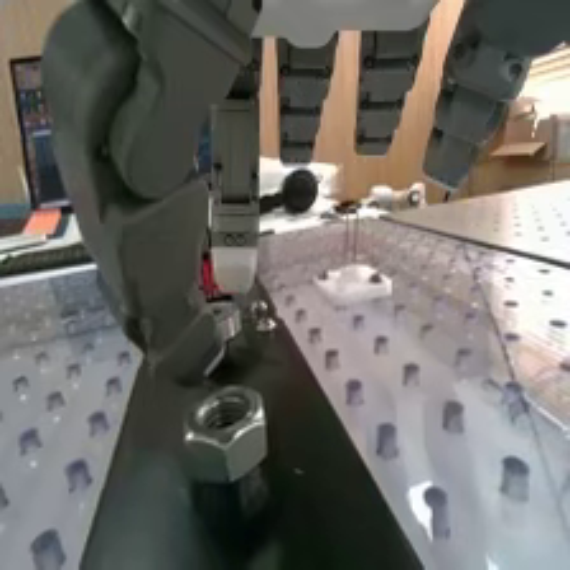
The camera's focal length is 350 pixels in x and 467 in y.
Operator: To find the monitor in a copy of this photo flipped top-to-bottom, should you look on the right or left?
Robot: left
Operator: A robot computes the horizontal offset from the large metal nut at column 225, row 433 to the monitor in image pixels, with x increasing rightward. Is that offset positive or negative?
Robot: negative
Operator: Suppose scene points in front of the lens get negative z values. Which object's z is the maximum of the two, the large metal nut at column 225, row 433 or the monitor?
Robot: the large metal nut
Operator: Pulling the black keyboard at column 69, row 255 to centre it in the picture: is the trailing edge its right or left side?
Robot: left
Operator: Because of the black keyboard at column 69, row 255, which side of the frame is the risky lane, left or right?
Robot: left
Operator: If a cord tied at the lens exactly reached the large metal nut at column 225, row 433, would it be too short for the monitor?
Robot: yes
